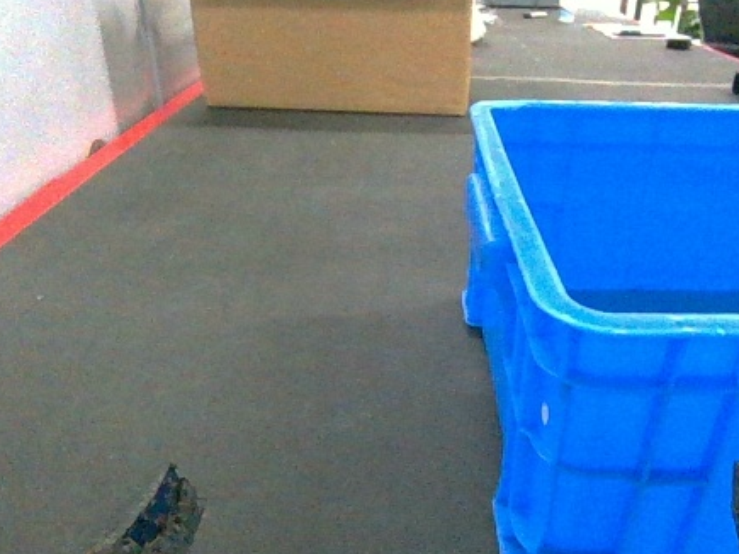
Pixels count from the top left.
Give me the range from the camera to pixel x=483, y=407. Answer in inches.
Somewhere near 18.3 inches.
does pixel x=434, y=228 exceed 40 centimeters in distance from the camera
yes
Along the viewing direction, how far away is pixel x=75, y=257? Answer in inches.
Depth: 27.9 inches.
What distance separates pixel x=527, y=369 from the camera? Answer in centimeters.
Maybe 28.9 centimeters.
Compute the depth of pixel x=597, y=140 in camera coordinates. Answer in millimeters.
It's roughly 531 millimeters from the lens.
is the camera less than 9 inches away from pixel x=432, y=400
no
